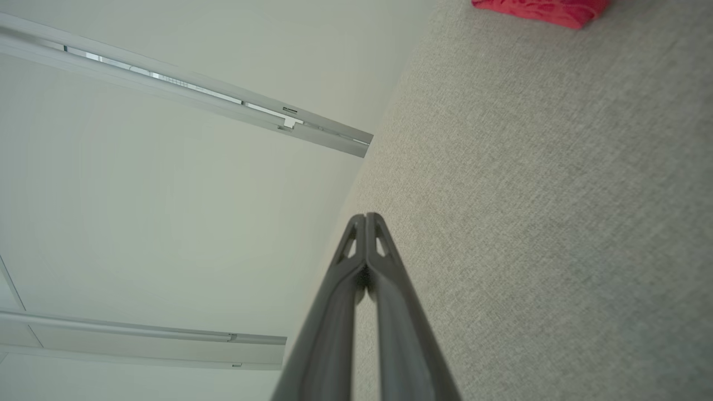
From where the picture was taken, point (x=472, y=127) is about 8.0 in away.
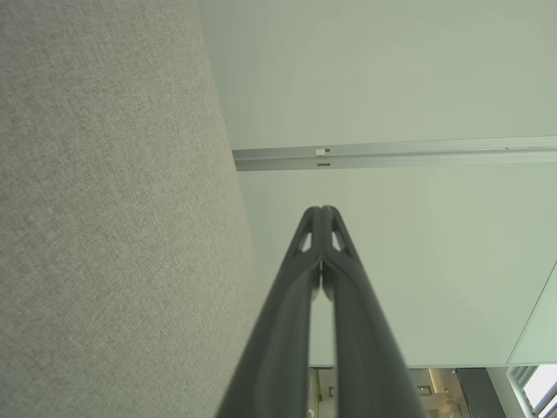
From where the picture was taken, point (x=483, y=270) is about 32.0 in away.
